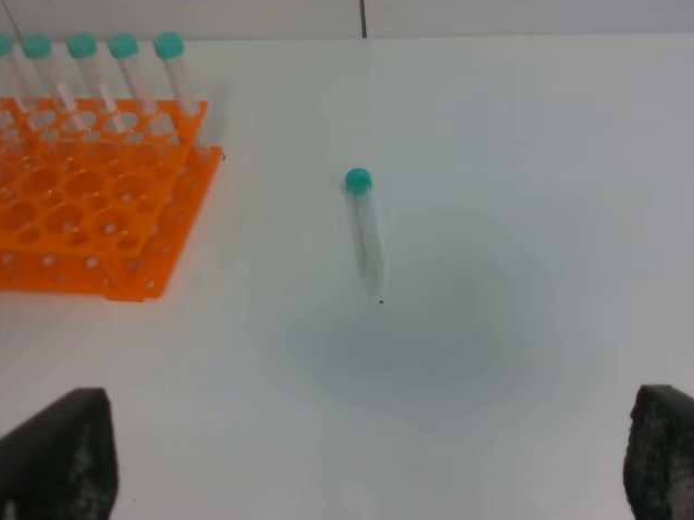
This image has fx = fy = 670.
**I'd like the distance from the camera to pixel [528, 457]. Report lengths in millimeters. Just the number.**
301

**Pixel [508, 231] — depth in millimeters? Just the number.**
393

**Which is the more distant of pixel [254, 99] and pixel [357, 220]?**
pixel [254, 99]

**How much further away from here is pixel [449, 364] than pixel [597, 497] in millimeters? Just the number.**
46

